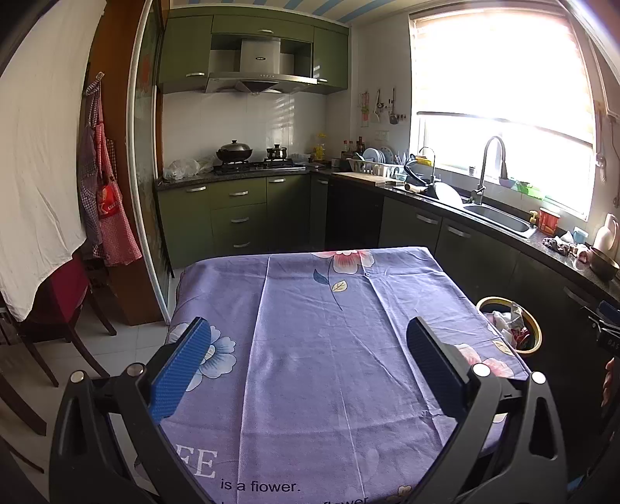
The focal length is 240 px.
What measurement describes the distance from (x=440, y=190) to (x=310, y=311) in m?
1.075

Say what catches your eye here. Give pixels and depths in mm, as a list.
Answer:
- purple floral tablecloth (310,349): 357 mm
- black wok (233,151): 1767 mm

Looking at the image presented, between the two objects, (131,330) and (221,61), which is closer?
(131,330)

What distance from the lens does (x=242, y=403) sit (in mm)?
260

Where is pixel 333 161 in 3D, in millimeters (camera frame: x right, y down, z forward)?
(254, -905, 2198)

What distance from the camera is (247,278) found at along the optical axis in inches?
20.55

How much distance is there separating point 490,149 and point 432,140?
0.507m

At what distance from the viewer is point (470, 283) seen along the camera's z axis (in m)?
0.858

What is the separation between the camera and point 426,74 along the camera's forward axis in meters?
1.280

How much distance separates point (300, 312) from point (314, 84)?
207.0 cm

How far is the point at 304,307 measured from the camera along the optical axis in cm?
45.1

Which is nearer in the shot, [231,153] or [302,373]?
[302,373]

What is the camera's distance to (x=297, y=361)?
1.093 ft

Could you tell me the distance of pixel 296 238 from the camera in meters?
2.140

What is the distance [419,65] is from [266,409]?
219.1cm

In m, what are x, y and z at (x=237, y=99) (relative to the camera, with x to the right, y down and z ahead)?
(-0.658, -1.451, 1.832)

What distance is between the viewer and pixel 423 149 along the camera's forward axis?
5.113 feet

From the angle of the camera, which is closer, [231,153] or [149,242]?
[149,242]
